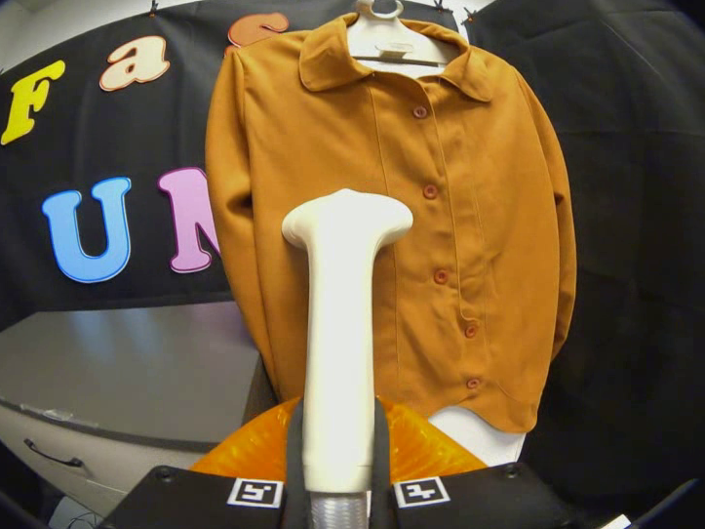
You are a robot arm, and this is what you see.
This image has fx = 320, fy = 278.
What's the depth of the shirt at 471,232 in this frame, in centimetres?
33.1 centimetres.
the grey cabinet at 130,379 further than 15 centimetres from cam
Yep.
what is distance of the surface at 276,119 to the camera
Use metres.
0.285 metres.
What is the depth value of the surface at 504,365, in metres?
0.349 metres.
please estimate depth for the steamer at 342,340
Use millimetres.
133 millimetres.
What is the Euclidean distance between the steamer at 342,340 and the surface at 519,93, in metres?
0.433 metres.
